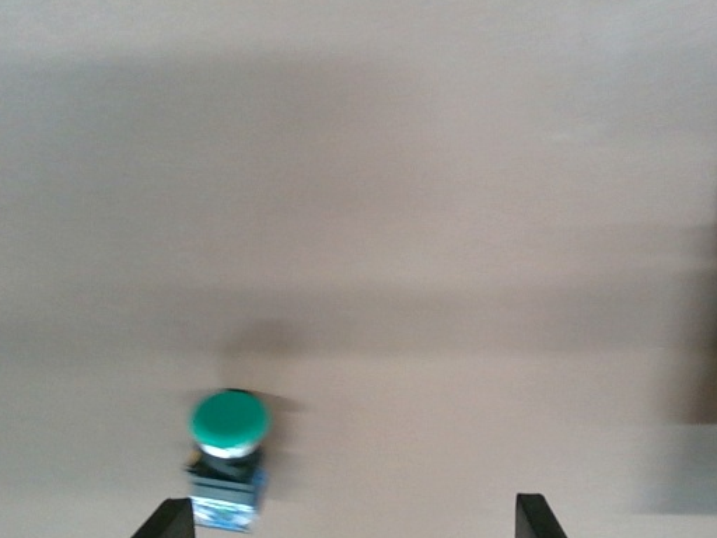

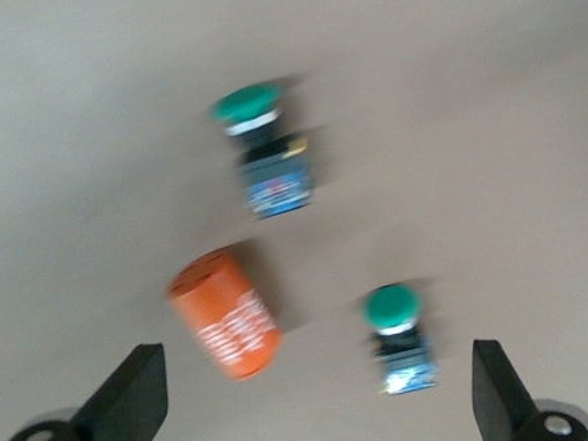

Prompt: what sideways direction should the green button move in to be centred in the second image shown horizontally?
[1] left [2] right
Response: [1] left

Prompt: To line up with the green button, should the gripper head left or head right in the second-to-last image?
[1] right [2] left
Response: [2] left

